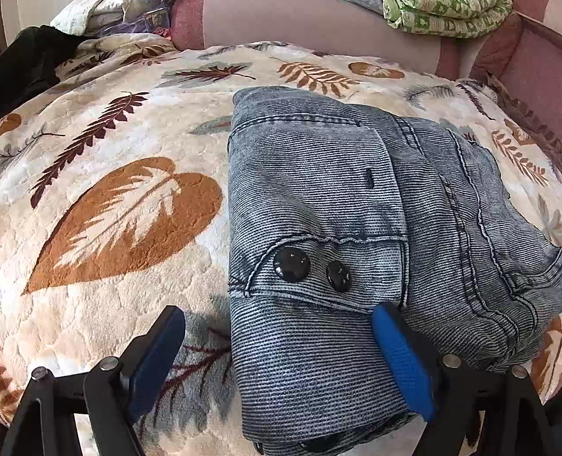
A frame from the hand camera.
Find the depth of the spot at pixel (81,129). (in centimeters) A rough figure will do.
24 cm
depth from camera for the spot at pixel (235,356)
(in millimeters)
94 mm
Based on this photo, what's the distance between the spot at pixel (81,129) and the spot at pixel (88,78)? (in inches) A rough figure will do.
9 in
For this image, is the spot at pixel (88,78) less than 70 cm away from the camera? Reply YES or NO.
YES
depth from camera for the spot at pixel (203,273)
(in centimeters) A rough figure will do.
14 cm
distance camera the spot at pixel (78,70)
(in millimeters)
385 mm
